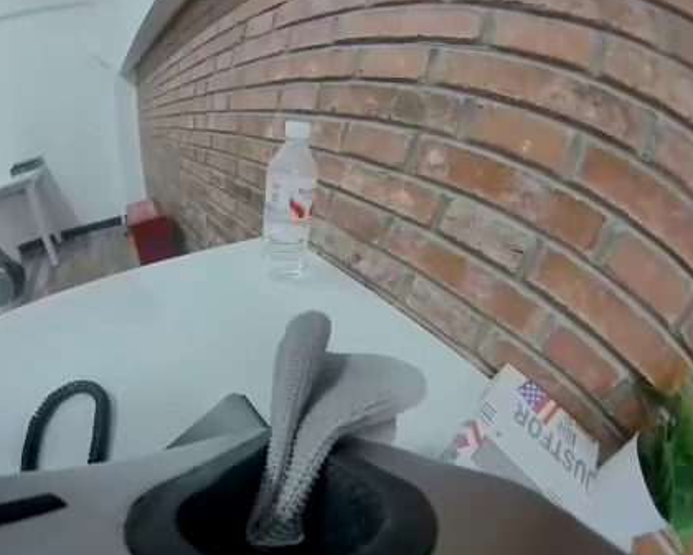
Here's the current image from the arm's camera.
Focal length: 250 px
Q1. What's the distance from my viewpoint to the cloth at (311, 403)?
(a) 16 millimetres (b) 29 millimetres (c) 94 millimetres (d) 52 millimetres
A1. (c) 94 millimetres

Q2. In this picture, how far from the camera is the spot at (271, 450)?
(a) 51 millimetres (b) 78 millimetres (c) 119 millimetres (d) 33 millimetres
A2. (b) 78 millimetres

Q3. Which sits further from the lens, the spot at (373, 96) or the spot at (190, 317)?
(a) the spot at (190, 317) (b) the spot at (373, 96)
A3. (b) the spot at (373, 96)

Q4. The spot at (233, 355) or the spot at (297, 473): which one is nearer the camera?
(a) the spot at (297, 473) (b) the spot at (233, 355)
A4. (a) the spot at (297, 473)

